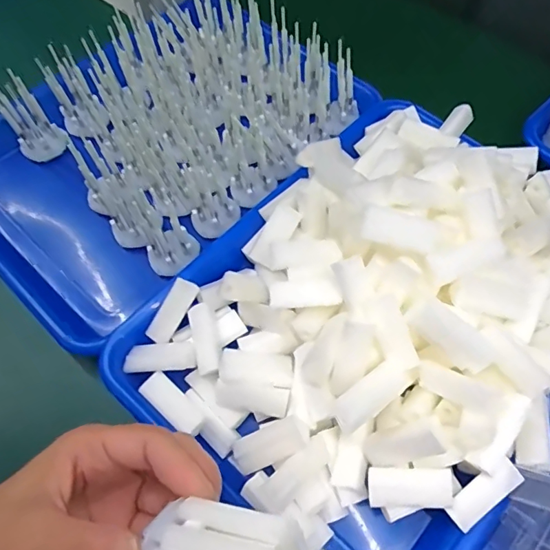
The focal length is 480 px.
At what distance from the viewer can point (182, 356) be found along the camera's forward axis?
31.6cm

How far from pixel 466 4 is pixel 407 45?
19.6 cm

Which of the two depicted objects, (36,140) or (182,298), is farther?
(36,140)

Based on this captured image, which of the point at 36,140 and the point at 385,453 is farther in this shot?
the point at 36,140

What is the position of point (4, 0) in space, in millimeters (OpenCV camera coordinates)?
(-308, -313, 579)

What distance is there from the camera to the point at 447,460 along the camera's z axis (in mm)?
264

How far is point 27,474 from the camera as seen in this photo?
0.728ft

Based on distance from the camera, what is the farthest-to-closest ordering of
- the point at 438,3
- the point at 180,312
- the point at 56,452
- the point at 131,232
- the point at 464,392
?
the point at 438,3
the point at 131,232
the point at 180,312
the point at 464,392
the point at 56,452

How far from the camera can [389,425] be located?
27.7 cm

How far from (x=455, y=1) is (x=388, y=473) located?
139.8 centimetres

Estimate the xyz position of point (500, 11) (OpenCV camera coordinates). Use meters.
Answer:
(0.628, -0.728, 1.313)

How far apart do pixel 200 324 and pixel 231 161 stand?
15.0cm

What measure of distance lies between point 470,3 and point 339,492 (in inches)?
55.92

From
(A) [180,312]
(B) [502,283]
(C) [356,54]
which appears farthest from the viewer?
(C) [356,54]

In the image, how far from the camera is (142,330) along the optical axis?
1.084 ft

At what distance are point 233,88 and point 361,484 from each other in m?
0.34

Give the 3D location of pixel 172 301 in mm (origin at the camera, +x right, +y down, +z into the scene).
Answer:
(-70, 19, 332)

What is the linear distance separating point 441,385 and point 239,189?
0.753 feet

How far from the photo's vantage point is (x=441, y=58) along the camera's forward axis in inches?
57.09

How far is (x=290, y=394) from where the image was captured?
298 millimetres

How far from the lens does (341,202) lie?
1.008 ft

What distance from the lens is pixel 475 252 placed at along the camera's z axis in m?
0.28

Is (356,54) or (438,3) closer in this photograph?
(438,3)
